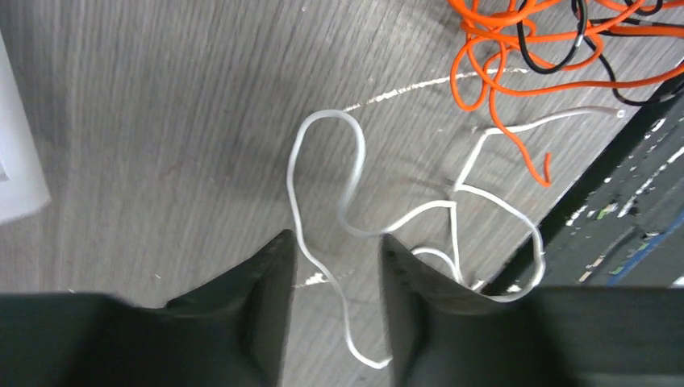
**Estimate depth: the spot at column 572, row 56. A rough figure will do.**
Roughly 126 mm from the viewpoint.

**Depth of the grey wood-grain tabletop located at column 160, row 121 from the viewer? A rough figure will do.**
Somewhere near 140 mm.

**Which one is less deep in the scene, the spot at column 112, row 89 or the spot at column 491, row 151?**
The spot at column 112, row 89, it seems.

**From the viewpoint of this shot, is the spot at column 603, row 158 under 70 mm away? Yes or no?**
No

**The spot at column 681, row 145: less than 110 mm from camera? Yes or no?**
No

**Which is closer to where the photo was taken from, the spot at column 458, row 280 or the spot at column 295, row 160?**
Looks like the spot at column 295, row 160.

